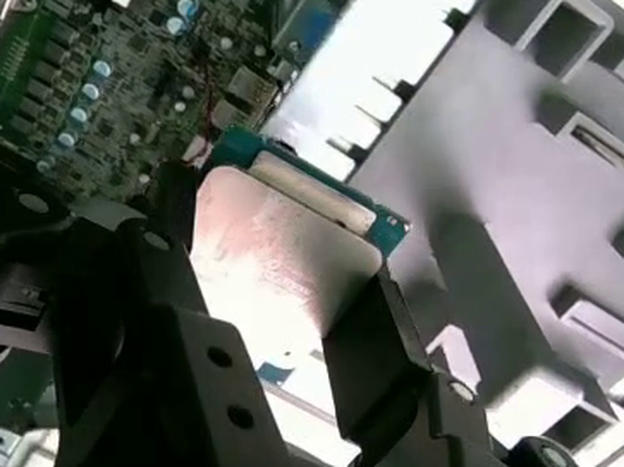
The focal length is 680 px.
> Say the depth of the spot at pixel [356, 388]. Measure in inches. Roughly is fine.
Roughly 6 in.
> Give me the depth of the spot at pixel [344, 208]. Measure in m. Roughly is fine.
Roughly 0.15 m.
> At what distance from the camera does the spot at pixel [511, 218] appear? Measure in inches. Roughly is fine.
Roughly 15 in.
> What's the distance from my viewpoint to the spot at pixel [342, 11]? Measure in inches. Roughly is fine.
Roughly 7 in.
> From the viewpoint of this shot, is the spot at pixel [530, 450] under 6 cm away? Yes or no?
No.
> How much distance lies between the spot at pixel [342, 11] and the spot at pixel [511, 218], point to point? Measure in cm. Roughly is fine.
Roughly 24 cm.
